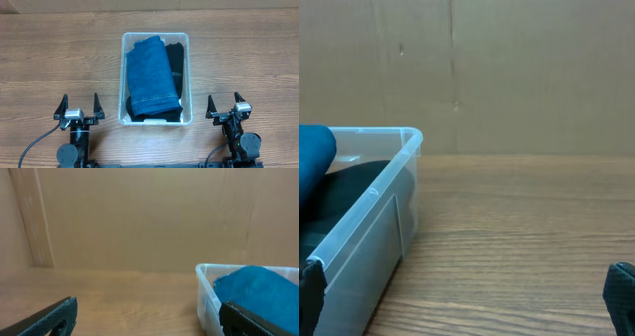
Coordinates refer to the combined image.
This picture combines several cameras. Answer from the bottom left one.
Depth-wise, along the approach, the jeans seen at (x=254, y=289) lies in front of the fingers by 16.3 cm.
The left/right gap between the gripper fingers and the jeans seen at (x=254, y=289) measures 20.6 cm right.
